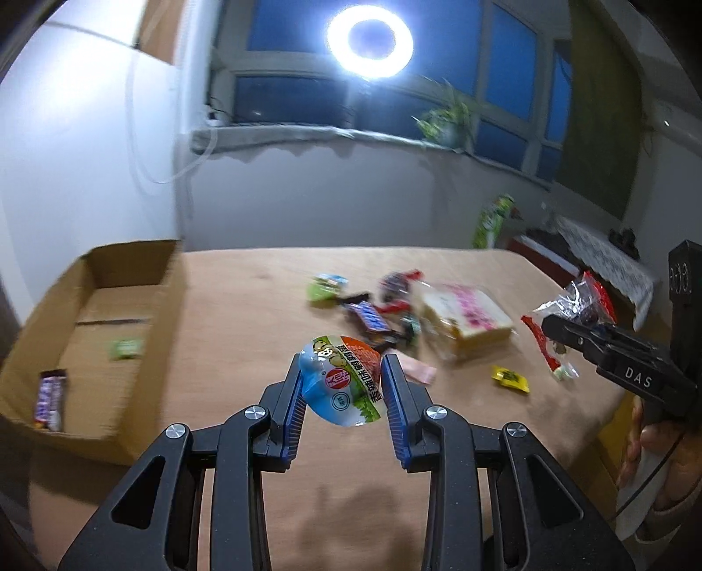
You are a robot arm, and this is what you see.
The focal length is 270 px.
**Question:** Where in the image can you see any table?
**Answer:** x=262, y=281

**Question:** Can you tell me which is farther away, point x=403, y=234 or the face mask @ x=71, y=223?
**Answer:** no face mask in this image

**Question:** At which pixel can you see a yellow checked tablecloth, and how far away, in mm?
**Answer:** yellow checked tablecloth not visible

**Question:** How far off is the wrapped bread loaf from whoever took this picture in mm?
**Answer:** 265

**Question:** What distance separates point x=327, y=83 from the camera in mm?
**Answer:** 1174

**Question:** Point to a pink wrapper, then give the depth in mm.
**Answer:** x=418, y=371, 239mm

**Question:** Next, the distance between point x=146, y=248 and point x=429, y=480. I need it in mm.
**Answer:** 381

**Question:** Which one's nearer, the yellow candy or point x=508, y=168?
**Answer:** yellow candy

